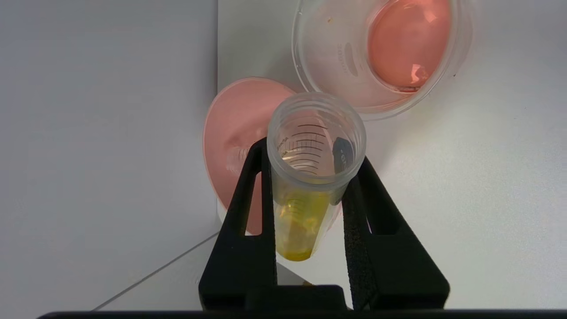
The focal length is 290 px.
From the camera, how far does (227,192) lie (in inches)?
11.62

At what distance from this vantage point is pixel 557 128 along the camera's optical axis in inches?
7.15

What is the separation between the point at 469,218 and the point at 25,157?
1.166 ft

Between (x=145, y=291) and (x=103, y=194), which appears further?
(x=145, y=291)

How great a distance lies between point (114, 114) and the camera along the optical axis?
266mm

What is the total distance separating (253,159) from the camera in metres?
0.115

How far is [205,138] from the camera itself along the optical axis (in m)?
0.279

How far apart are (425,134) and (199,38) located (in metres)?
0.251

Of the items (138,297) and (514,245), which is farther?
(138,297)

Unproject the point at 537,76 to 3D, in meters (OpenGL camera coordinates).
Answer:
(0.163, 0.051, -0.180)

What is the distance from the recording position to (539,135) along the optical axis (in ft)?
0.615

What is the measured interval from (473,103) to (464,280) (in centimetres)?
15.3

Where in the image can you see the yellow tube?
[310,177]

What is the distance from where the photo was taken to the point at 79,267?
0.921ft

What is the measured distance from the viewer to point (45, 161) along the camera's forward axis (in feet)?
0.765

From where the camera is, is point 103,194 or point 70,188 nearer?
point 70,188

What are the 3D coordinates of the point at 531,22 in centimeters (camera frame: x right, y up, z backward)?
(15.5, 8.3, -17.5)

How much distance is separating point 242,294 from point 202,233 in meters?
0.374
